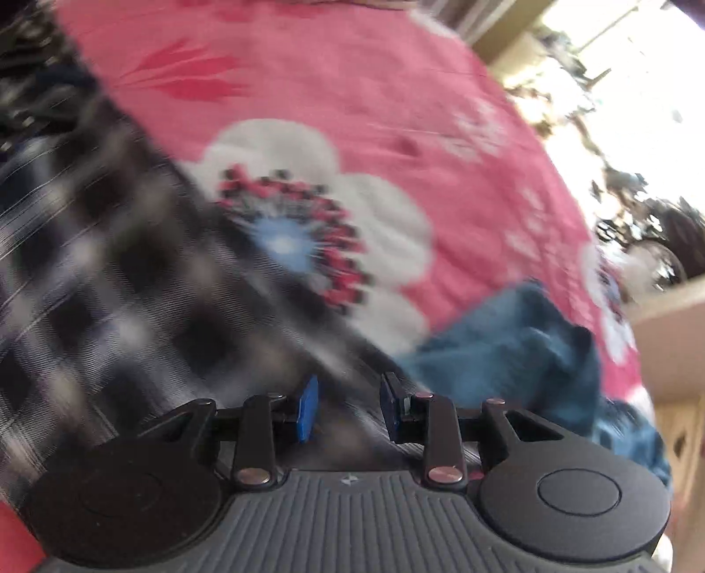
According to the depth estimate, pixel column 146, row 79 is 8 inches from the camera.
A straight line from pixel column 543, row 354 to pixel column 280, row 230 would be 9 inches long.
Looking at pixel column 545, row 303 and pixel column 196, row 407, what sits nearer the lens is pixel column 196, row 407.
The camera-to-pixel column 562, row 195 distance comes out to 15 inches.
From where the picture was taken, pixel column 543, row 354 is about 10 inches away.
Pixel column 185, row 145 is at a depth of 8 inches.
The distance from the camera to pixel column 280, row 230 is 9 inches.
